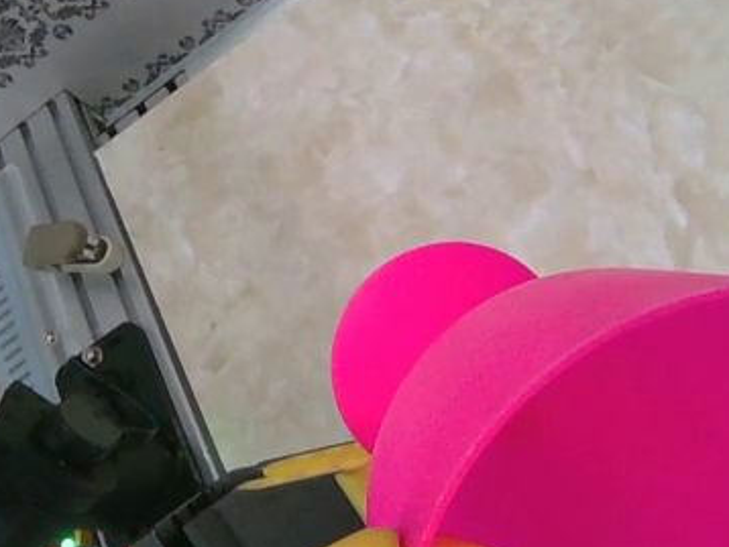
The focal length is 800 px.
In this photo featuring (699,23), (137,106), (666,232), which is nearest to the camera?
(666,232)

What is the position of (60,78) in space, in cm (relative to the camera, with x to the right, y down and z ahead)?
(-23.6, -15.2, 63.0)

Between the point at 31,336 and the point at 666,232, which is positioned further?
the point at 31,336

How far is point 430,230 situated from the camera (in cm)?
47.6

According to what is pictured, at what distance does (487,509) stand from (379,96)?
42.0cm

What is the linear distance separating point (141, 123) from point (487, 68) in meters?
0.261

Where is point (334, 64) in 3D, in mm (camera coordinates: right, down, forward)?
(-20, -142, 542)

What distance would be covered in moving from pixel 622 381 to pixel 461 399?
0.044 m

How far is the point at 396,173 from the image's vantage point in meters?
0.498

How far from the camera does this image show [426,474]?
3.61 inches

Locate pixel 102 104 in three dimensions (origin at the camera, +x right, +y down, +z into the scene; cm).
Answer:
(-21.6, -14.0, 66.9)

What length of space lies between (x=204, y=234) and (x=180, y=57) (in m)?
0.202

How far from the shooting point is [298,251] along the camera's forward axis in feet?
1.670

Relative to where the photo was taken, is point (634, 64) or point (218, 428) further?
point (218, 428)

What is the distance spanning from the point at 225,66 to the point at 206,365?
0.721 ft

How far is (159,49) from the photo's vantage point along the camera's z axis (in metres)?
0.650

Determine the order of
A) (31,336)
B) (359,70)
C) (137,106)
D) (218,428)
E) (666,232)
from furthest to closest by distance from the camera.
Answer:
(137,106) → (31,336) → (359,70) → (218,428) → (666,232)

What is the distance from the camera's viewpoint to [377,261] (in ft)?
1.588

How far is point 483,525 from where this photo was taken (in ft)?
0.423

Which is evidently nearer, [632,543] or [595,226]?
[632,543]

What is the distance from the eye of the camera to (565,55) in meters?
0.476

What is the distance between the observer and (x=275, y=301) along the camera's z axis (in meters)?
0.504

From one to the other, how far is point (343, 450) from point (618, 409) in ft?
0.498
